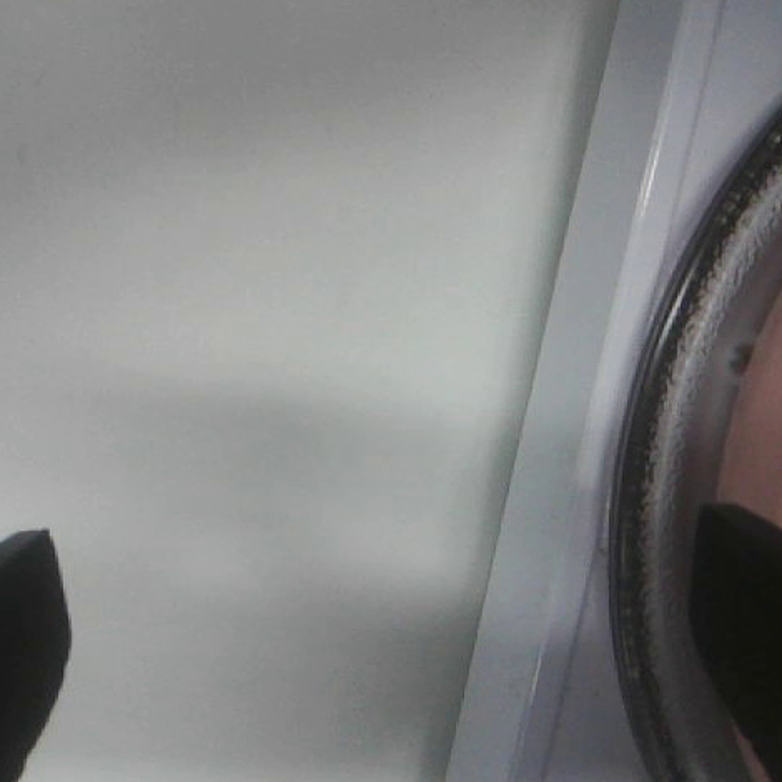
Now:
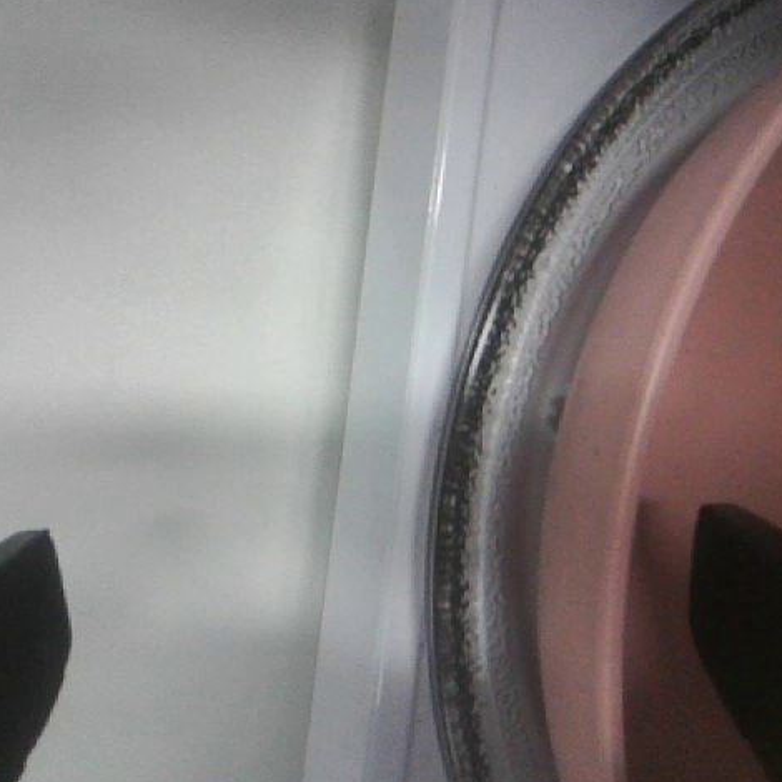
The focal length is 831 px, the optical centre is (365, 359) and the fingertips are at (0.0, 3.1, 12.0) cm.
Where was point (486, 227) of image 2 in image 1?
[695, 188]
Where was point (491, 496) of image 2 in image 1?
[675, 437]
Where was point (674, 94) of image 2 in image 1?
out of view
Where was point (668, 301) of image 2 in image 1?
out of view
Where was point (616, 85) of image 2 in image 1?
out of view
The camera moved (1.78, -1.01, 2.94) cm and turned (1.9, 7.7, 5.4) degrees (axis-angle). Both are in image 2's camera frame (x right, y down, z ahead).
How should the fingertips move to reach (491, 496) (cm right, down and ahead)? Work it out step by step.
Same point in image 1: (675, 437)
Lens distortion: small
Corrected for the turn = (675, 437) rotated by (-1.9, -7.7, -5.4) degrees = (561, 438)
Shift in x = 561 - 491 = 70 px
Pixels from centre = 561 - 365 = 196 px
Depth = (focal length * move right - pixels from centre * move ahead) / shift = (831 * 1.78 - 196 * 2.94) / 70 = (1479.18 - 576.24) / 70 = 902.94 / 70 = 12.9 cm
Right of the camera = (x - centre x) * depth / focal length = (491 - 365) * 12.9 / 831 = 2.0 cm
Down from the camera = (y - centre y) * depth / focal length = (496 - 359) * 12.9 / 831 = 2.1 cm
Offset = (right, down, depth) - fingertips = (2.0, 2.1, 12.9) - (0.0, 3.1, 12.0) = (2.0, -1.0, 0.9) cm
Between the fingers? maybe
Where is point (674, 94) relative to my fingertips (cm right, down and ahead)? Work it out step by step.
Same point in image 1: out of view, so can't triangulate
Depth by eye: about 14.2 cm
Right of the camera = (x - centre x) * depth / focal length = (674 - 365) * 14.2 / 831 = 5.3 cm
Down from the camera = (y - centre y) * depth / focal length = (94 - 359) * 14.2 / 831 = -4.5 cm
Offset = (right, down, depth) - fingertips = (5.3, -4.5, 14.2) - (0.0, 3.1, 12.0) = (5.3, -7.6, 2.2) cm
Between the fingers? no
